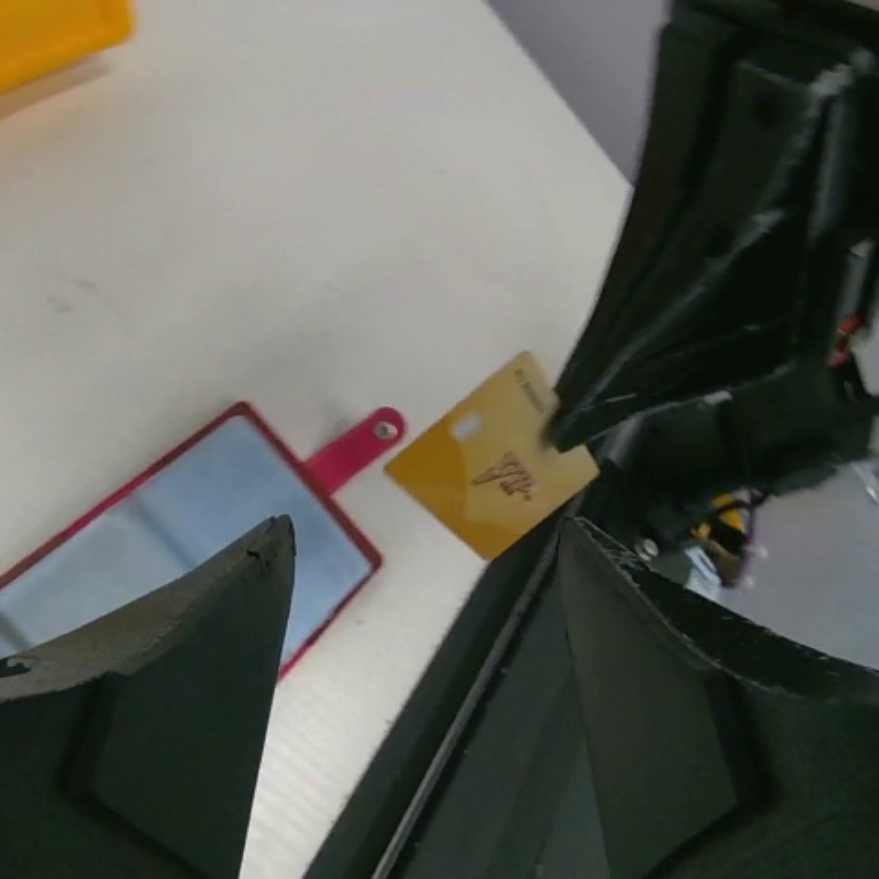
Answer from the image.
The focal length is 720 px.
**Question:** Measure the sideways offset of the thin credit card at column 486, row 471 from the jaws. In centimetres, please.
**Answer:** Right by 1.9 cm

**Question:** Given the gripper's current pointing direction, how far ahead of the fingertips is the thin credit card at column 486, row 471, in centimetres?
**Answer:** 5.6 cm

